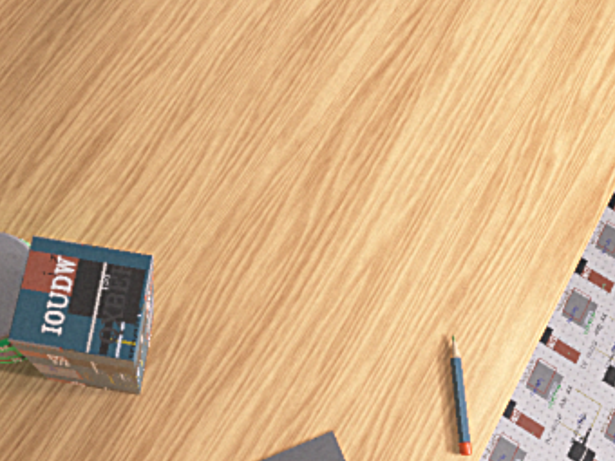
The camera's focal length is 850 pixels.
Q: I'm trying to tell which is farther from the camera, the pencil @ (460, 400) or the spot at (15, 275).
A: The pencil @ (460, 400)
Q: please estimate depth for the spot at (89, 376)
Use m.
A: 0.61 metres
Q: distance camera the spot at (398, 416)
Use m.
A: 0.72 metres
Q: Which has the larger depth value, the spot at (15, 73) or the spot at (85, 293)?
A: The spot at (15, 73)
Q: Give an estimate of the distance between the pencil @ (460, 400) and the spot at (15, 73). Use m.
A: 0.48 metres
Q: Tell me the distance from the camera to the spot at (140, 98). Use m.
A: 0.76 metres
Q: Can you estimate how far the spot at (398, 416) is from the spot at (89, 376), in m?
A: 0.26 metres
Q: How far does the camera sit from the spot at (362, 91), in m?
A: 0.80 metres
